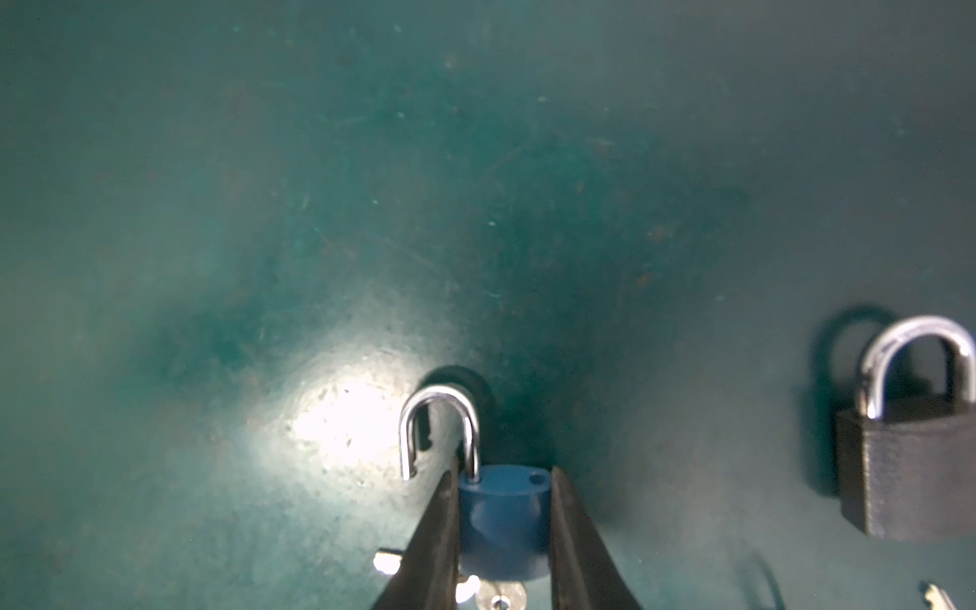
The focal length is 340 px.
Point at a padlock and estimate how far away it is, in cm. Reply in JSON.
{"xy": [906, 443], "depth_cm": 8.1}
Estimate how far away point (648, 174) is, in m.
0.09
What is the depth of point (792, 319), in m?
0.09
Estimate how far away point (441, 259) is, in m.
0.09
